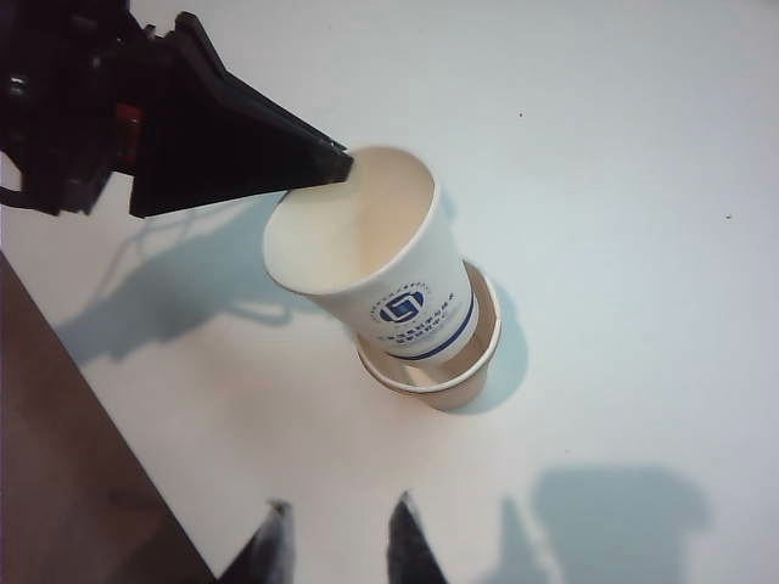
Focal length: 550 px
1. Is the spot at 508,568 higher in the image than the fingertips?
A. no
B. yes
A. no
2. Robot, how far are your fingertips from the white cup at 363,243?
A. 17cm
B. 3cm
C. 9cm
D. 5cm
A. 17cm
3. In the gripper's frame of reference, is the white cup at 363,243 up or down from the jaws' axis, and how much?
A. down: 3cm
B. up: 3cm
A. down: 3cm
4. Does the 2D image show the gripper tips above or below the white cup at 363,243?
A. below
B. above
A. below
